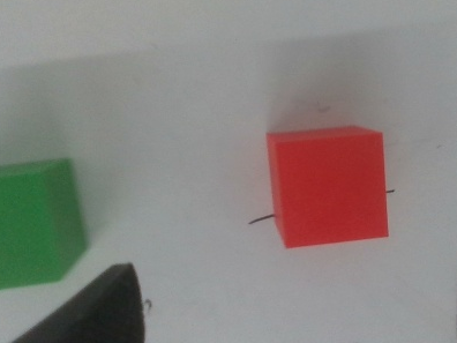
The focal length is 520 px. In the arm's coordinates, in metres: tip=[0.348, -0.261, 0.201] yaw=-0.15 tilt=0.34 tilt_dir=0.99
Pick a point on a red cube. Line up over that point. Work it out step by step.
Red cube: at (327, 186)
Spot straight below the gripper: (258, 198)
Offset right in the picture: about 0.022 m
Offset up in the picture: about 0.013 m
Picture right, in the arm's axes = (cos(yaw), sin(yaw)) = (cos(-0.15), sin(-0.15)) = (0.989, -0.149)
Picture up, in the arm's axes = (-sin(yaw), cos(yaw)) = (0.149, 0.989)
Move = offset right * picture right + offset up * picture up = 0.022 * (0.989, -0.149) + 0.013 * (0.149, 0.989) = (0.024, 0.010) m
Target = tip + move = (0.348, -0.261) + (0.024, 0.010) = (0.372, -0.251) m
Distance to move = sqrt(0.024^2 + 0.010^2) = 0.026 m
Lined up to begin with (within 0.02 m)? 0.026 >= 0.02, so no
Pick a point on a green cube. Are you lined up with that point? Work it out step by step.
Green cube: at (0, 224)
Spot straight below the gripper: (258, 198)
Offset right in the picture: about -0.110 m
Offset up in the picture: about 0.003 m
Picture right, in the arm's axes = (cos(yaw), sin(yaw)) = (cos(-0.15), sin(-0.15)) = (0.989, -0.149)
Picture up, in the arm's axes = (-sin(yaw), cos(yaw)) = (0.149, 0.989)
Move = offset right * picture right + offset up * picture up = -0.110 * (0.989, -0.149) + 0.003 * (0.149, 0.989) = (-0.108, 0.019) m
Target = tip + move = (0.348, -0.261) + (-0.108, 0.019) = (0.240, -0.242) m
Distance to move = sqrt((-0.108)^2 + 0.019^2) = 0.110 m
Lined up (within 0.02 m)? 0.110 >= 0.02, so no
